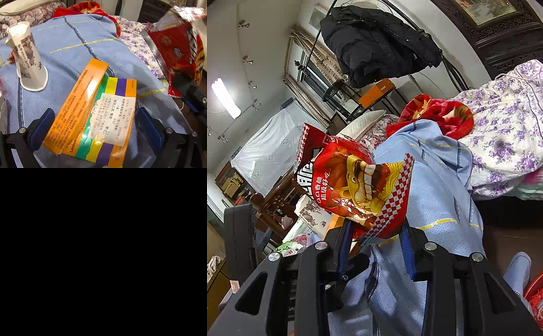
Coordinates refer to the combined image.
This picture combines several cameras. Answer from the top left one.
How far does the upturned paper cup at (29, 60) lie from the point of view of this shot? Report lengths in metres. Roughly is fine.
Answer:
0.09 m
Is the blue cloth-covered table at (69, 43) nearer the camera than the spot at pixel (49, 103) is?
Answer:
no
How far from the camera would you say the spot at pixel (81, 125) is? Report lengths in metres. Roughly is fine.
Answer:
0.09 m
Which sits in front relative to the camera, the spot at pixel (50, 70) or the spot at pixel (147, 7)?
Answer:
the spot at pixel (50, 70)
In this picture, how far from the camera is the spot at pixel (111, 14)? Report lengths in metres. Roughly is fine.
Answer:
1.10 m
